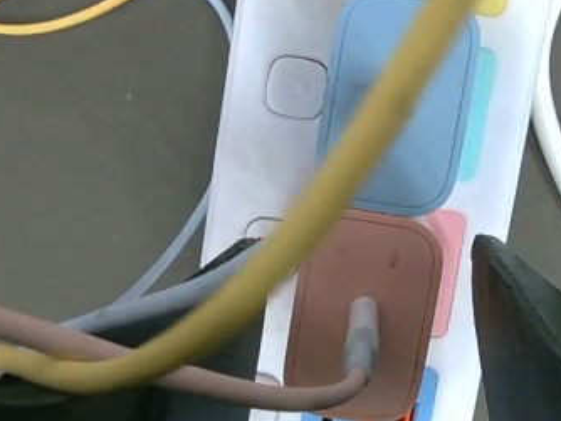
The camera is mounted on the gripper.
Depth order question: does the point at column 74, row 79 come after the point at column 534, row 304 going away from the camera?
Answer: Yes
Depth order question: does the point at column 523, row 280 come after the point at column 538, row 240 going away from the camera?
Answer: No
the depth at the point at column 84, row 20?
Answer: ~197 millimeters
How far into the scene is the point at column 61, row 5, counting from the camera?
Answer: ~198 millimeters
